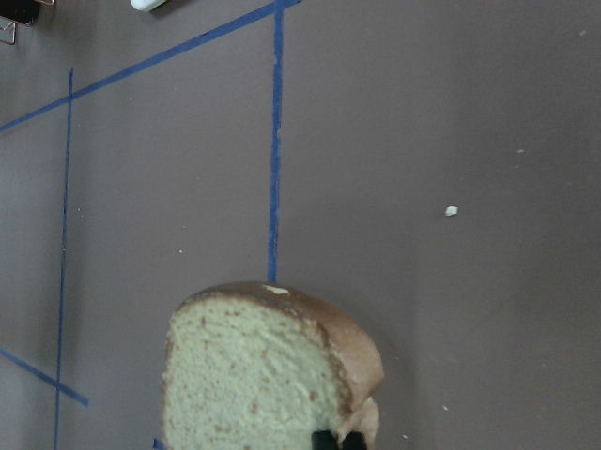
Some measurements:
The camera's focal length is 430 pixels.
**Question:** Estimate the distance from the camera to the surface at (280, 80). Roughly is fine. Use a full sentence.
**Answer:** From the viewpoint of this photo, the surface at (280, 80) is 36 centimeters away.

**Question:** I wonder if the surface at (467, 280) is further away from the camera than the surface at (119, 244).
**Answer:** no

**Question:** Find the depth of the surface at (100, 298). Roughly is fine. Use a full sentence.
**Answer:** The surface at (100, 298) has a depth from the camera of 55 centimeters.

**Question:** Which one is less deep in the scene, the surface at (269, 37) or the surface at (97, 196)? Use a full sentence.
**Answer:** Between the surface at (97, 196) and the surface at (269, 37), the nearer to the camera turns out to be the surface at (269, 37).

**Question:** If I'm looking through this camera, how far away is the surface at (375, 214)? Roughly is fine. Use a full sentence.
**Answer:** In camera coordinates, the surface at (375, 214) has a depth of 30 centimeters.

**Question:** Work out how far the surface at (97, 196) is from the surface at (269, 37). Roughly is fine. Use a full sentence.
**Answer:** Taking depth into account, the surface at (97, 196) and the surface at (269, 37) are 34 centimeters apart.

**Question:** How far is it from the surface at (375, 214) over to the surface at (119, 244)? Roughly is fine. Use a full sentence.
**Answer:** From the surface at (375, 214) to the surface at (119, 244) it is 35 centimeters.

